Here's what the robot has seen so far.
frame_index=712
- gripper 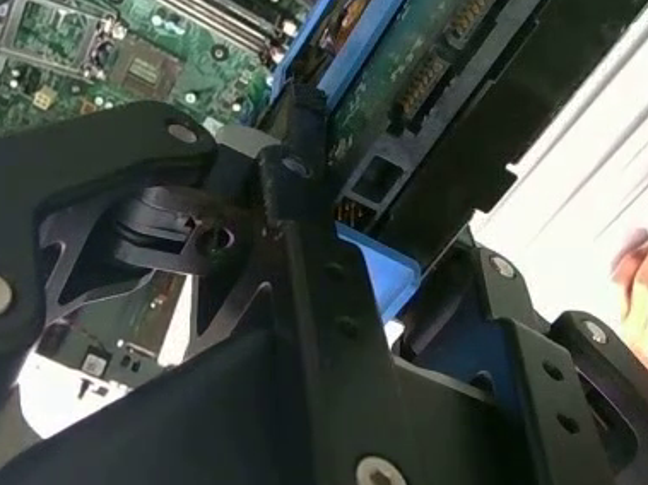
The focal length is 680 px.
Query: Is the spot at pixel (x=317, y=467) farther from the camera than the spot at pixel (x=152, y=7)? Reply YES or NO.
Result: NO
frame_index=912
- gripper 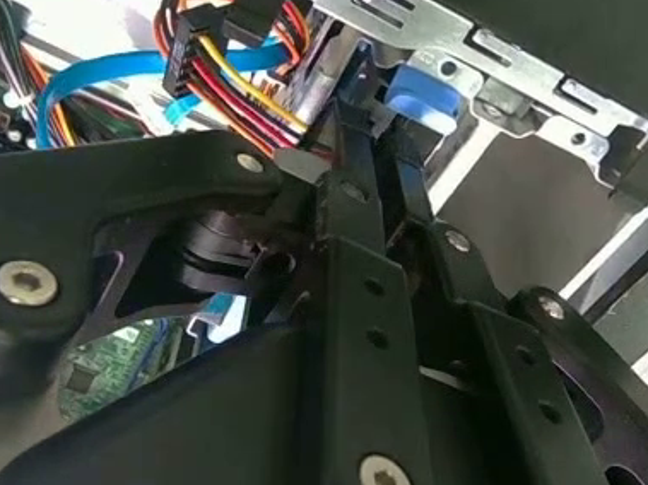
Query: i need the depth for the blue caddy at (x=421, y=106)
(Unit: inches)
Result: 5.8
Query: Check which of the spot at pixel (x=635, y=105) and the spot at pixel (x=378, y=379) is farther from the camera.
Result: spot at pixel (x=635, y=105)
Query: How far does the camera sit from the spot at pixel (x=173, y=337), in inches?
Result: 14.4
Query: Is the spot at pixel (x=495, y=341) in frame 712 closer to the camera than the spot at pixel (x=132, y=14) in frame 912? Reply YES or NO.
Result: YES
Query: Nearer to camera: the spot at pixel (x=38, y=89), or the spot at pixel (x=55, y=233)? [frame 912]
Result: spot at pixel (x=55, y=233)
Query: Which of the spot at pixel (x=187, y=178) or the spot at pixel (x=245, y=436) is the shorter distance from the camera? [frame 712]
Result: spot at pixel (x=245, y=436)
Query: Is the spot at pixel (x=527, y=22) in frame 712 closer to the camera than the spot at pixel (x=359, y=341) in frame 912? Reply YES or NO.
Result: NO
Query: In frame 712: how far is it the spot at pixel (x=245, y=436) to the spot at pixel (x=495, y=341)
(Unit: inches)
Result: 1.9
